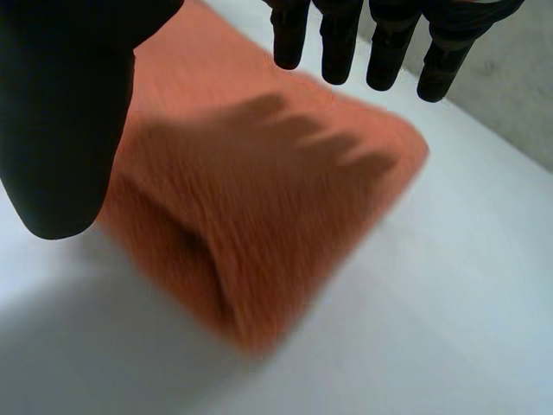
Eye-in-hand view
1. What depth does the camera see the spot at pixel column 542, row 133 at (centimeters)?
54.6
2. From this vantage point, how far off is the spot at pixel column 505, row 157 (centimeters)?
48.4
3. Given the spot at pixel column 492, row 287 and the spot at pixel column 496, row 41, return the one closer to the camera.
spot at pixel column 492, row 287
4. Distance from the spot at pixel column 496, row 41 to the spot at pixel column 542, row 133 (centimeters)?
16.5
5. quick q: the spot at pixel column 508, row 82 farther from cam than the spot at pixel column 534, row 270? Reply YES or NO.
YES
